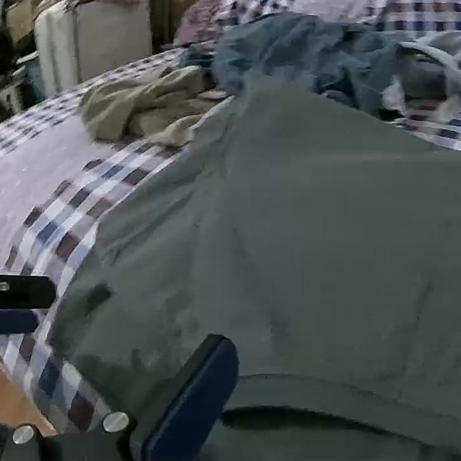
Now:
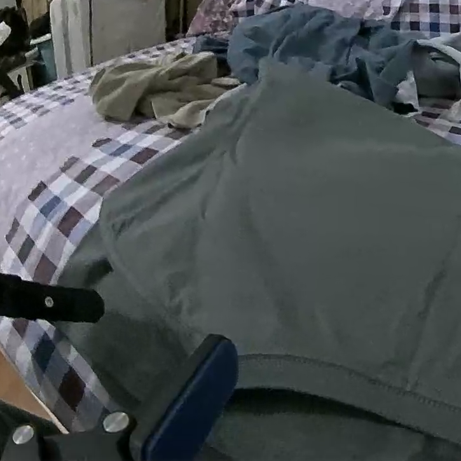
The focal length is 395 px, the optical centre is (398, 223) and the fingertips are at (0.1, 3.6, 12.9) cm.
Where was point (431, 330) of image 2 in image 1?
[422, 340]
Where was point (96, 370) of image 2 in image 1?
[100, 392]
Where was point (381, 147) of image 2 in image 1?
[367, 156]
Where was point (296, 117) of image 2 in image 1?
[282, 127]
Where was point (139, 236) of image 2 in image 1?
[135, 259]
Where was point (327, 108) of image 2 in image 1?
[313, 118]
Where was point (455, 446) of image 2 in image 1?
[449, 454]
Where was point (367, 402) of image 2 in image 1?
[362, 415]
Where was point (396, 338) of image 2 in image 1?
[388, 350]
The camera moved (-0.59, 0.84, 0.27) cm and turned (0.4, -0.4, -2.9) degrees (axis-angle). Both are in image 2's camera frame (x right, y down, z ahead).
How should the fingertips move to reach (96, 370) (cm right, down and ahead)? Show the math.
Match in image 1: (100, 392)
Lens distortion: too large to triangulate
Depth by eye ≈ 16.9 cm
Right of the camera ≈ -17.9 cm
Down from the camera ≈ 8.7 cm
From the fingertips = (right, down, depth) − fingertips = (-17.9, 8.7, 16.9) − (0.1, 3.6, 12.9) = (-18.0, 5.1, 4.0) cm
Between the fingers? no
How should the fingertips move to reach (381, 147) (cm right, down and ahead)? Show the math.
Match in image 1: (367, 156)
Lens distortion: too large to triangulate
Depth by eye ≈ 31.4 cm
Right of the camera ≈ -1.4 cm
Down from the camera ≈ -6.2 cm
From the fingertips = (right, down, depth) − fingertips = (-1.4, -6.2, 31.4) − (0.1, 3.6, 12.9) = (-1.5, -9.8, 18.5) cm
Between the fingers? no
